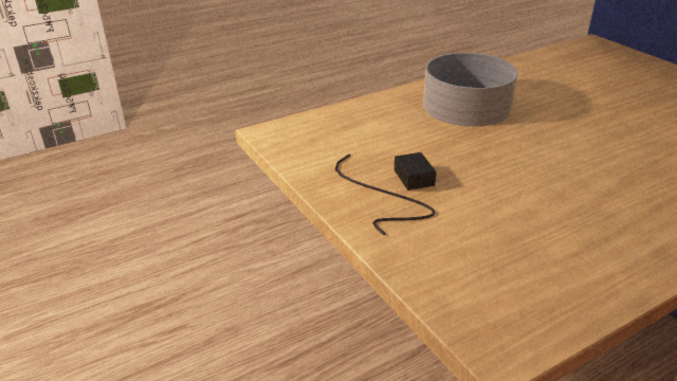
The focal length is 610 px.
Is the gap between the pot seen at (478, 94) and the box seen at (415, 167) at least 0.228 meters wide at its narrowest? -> No.
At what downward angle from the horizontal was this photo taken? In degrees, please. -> Approximately 34 degrees.
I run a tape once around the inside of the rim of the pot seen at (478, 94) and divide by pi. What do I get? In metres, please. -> Approximately 0.160 meters.
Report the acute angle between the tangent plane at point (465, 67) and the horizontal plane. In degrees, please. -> Approximately 90 degrees.
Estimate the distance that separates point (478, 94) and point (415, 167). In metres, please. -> Approximately 0.224 meters.
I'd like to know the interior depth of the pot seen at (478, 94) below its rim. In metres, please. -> Approximately 0.068 meters.
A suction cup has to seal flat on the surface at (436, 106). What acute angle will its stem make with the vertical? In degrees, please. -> Approximately 90 degrees.
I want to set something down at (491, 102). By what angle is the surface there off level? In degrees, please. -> Approximately 90 degrees.
